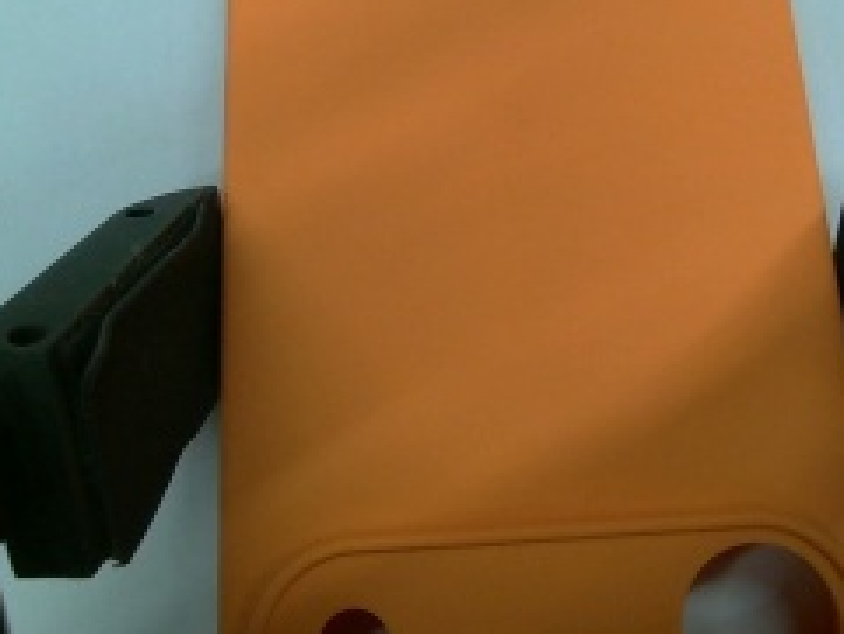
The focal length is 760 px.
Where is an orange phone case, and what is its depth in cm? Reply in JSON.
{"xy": [537, 401], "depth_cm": 8.2}
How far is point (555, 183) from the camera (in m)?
0.088
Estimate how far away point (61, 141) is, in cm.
10.7
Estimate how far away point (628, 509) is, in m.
0.079
